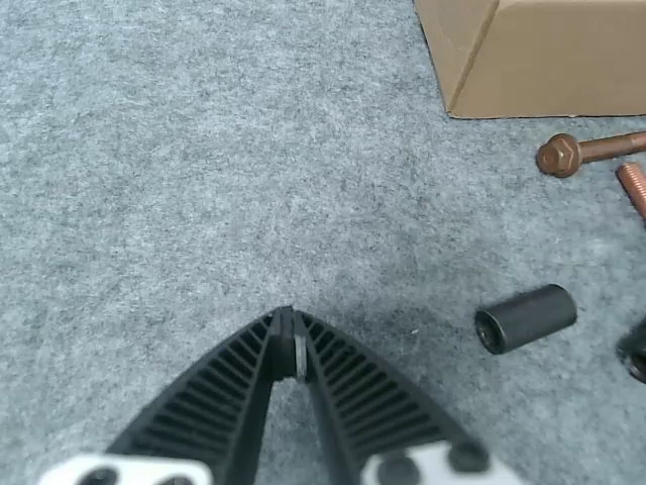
the sleeve span across ... 1.8 centimetres
which farther the sleeve vs the bolt ... The bolt
the sleeve actual length ... 3.8 centimetres
